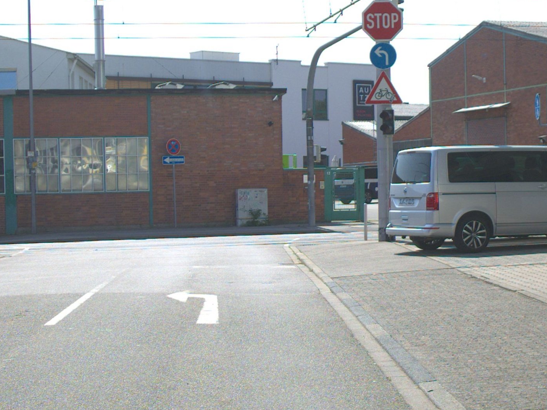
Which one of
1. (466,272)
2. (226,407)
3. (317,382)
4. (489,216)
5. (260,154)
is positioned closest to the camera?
(226,407)

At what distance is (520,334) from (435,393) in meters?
3.14

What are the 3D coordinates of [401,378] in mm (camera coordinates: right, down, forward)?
(1005, 1353, 10474)

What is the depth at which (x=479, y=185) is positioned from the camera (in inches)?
947

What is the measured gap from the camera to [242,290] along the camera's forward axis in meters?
18.8

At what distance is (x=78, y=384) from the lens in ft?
32.8

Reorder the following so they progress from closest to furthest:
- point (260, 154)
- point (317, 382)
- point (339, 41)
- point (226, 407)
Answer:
point (226, 407)
point (317, 382)
point (339, 41)
point (260, 154)

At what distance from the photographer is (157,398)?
9374 millimetres

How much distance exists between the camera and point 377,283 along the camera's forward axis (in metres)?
19.1

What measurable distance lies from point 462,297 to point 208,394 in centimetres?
717

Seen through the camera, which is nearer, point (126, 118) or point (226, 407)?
point (226, 407)

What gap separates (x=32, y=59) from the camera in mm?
63488

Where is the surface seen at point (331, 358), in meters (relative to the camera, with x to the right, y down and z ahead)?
(0.51, 1.32, 11.58)

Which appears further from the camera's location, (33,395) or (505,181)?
(505,181)

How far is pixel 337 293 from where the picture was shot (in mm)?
18238

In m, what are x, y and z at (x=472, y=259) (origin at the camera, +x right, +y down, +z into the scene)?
(3.32, 0.90, 22.29)

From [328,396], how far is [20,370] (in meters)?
2.75

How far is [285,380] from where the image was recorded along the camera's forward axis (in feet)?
33.7

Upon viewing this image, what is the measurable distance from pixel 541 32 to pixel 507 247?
128ft

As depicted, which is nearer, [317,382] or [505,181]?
[317,382]

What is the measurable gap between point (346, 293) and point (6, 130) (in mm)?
31524

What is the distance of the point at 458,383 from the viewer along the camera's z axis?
9.93 meters

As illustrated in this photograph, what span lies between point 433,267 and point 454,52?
50.8 metres
